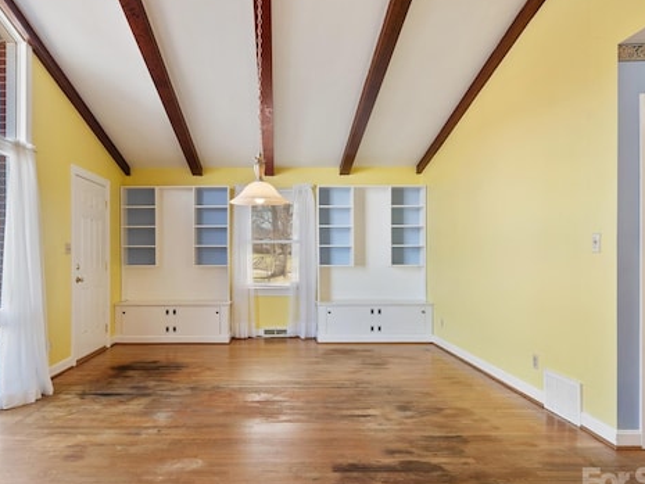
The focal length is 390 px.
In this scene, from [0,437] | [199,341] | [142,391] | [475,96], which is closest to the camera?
[0,437]

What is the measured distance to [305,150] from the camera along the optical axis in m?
5.44

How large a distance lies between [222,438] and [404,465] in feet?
3.84

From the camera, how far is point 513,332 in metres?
3.81

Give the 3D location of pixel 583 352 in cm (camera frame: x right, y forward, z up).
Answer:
(182, 297, -79)

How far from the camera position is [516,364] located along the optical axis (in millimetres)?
3751

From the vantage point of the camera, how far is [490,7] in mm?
3540

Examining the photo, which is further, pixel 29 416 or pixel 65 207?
pixel 65 207

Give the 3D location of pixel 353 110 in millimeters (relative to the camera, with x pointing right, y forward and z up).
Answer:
(331, 4687, 1530)

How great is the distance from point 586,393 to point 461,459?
3.78ft

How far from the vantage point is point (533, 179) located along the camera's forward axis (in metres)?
3.54

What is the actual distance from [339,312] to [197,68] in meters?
3.51

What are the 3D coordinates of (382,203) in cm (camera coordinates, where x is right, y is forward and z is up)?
(85, 598, 57)

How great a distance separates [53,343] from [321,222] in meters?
3.69

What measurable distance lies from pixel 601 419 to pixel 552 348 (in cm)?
60

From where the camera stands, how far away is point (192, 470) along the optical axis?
2.16 meters

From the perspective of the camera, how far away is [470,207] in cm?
462

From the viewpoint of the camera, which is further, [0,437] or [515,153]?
[515,153]

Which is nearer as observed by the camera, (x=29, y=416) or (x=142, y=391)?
(x=29, y=416)

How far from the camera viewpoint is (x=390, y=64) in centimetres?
407

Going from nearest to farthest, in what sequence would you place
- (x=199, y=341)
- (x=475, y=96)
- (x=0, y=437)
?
1. (x=0, y=437)
2. (x=475, y=96)
3. (x=199, y=341)

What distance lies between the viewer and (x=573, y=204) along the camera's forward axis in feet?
10.1

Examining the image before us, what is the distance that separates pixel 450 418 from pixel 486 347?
4.70 ft
